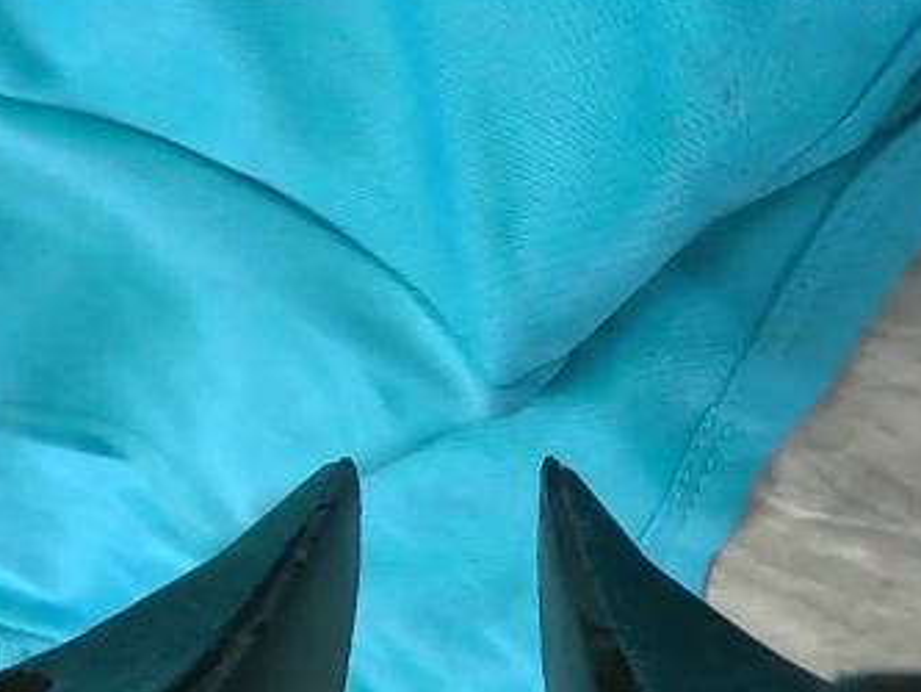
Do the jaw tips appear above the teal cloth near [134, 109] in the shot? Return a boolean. false
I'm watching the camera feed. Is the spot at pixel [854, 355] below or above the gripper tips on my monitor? above
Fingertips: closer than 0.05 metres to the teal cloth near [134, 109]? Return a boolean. false
